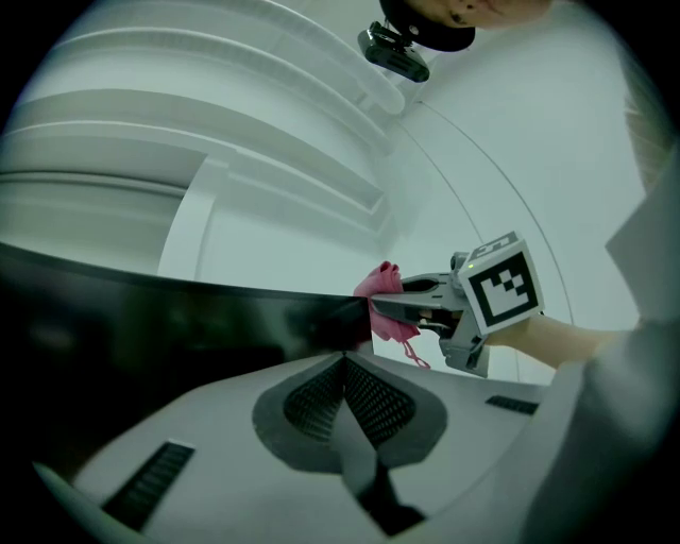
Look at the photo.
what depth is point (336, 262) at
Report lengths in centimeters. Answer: 71.6 centimeters.
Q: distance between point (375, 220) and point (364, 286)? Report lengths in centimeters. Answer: 91.6 centimeters.
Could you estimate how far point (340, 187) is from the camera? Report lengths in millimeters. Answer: 893 millimeters.
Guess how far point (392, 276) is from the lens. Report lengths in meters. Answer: 0.223 meters.
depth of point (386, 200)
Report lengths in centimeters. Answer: 103.1 centimeters.
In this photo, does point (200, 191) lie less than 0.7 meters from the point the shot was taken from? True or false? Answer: True.
